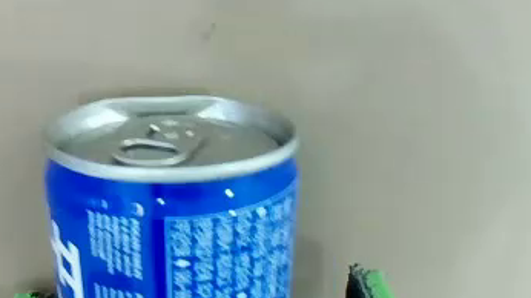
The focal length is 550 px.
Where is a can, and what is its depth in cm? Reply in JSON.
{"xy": [171, 191], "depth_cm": 9.1}
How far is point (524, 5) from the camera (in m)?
0.143
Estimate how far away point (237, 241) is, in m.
0.096
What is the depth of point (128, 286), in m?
0.096
